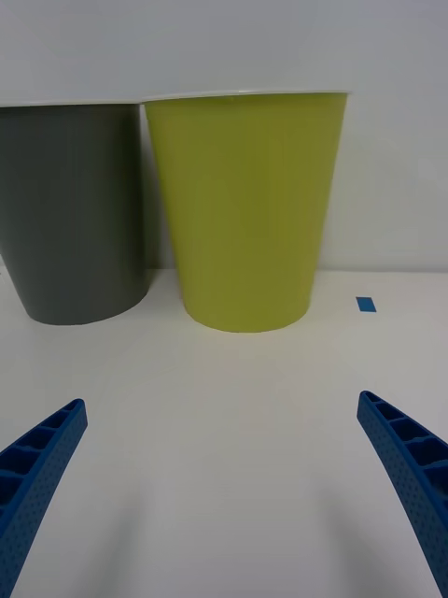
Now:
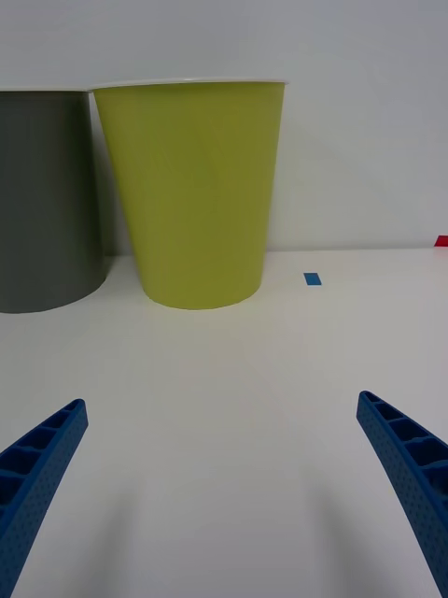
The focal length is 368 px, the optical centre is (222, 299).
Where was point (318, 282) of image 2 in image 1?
[372, 308]
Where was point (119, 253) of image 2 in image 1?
[162, 266]
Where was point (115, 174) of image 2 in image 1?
[161, 187]
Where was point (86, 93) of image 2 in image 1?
[137, 106]
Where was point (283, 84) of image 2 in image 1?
[345, 95]
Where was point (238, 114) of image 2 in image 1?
[294, 127]
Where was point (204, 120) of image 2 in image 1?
[257, 133]
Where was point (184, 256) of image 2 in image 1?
[227, 275]
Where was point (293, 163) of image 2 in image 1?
[349, 178]
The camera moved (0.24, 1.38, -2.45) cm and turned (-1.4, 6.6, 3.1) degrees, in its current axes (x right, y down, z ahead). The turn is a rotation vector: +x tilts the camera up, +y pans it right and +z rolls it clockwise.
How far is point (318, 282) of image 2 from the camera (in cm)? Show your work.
Match in image 1: (372, 308)
Lens distortion: small
With the camera's turn undone = (372, 308) rotated by (1.4, -6.6, -3.1) degrees = (325, 292)
Disparity in y = 292 - 282 = 10 px
Pixels from centre = 292 - 299 = -7 px
Depth = (focal length · move down - pixels from centre · move ahead) / disparity = (368 · 1.38 - (-7) · (-2.45)) / 10 = (507.84 - 17.15) / 10 = 490.69 / 10 = 49.1 cm
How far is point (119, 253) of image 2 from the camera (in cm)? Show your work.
Match in image 1: (162, 266)
Lens distortion: small
With the camera's turn undone = (162, 266) rotated by (1.4, -6.6, -3.1) degrees = (115, 260)
Disparity in y = 260 - 253 = 7 px, too small to triangulate
Depth ≈ 58.6 cm
